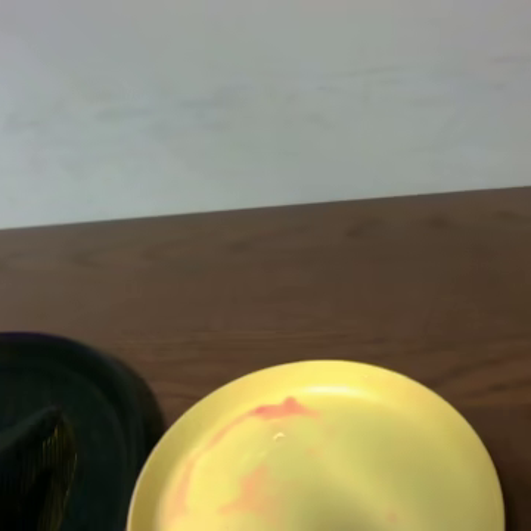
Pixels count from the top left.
[request] Is it an upward or downward move in the gripper's image to point at the yellow plate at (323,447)?
[reply] Down.
[request] Let me know the depth of the yellow plate.
[reply] 287 mm.
[request] The yellow plate sits on which side of the fingers, left or right?
[reply] Right.
